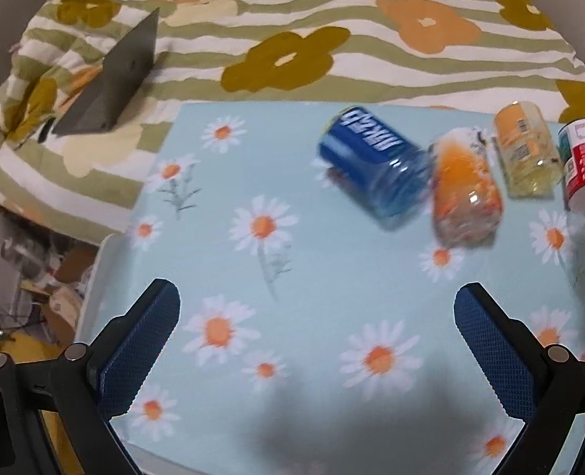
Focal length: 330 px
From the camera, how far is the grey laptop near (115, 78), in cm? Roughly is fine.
58 cm.
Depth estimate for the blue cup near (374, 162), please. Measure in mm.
242 mm.
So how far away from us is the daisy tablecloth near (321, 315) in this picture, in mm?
257 mm.
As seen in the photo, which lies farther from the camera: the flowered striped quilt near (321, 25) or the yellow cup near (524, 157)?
The flowered striped quilt.
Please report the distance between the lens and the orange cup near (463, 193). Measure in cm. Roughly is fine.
22 cm.
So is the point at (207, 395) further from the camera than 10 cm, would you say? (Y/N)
Y.
